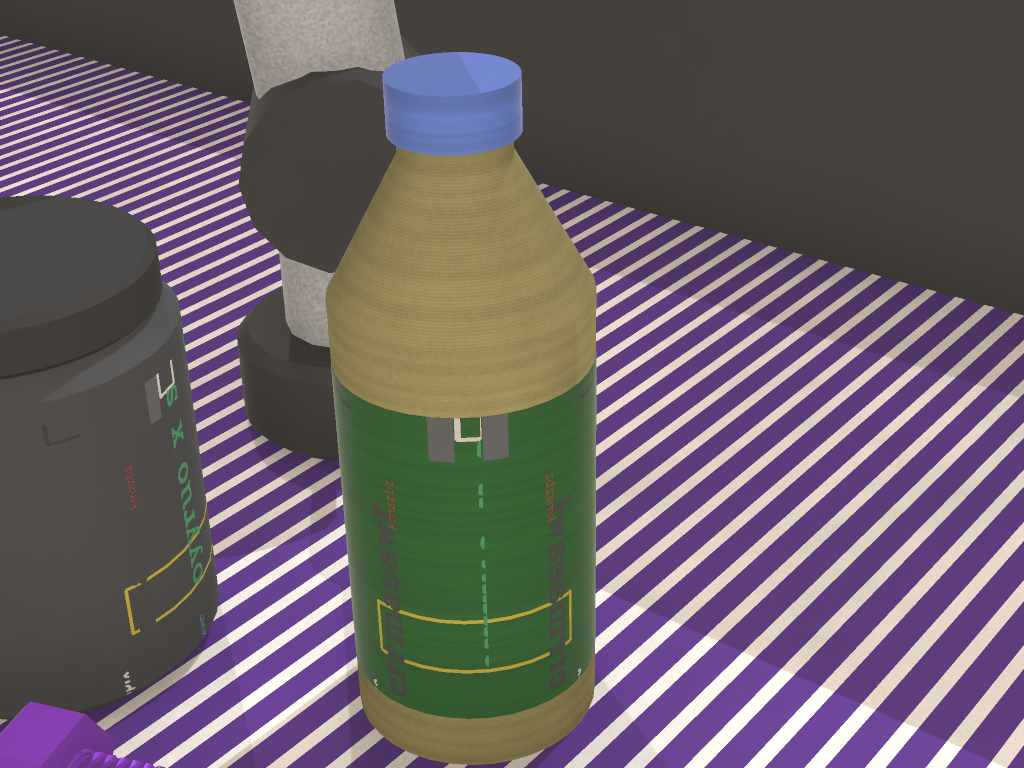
* **sensor-to-point at (239, 123) distance:** 0.814 m.
* **true distance the point at (61, 283) to the bottle at (466, 429):** 0.106 m.
* **the bottle at (466, 429) range from camera:** 0.352 m.
* **3D distance between the point at (538, 246) and the point at (357, 247):** 0.041 m.
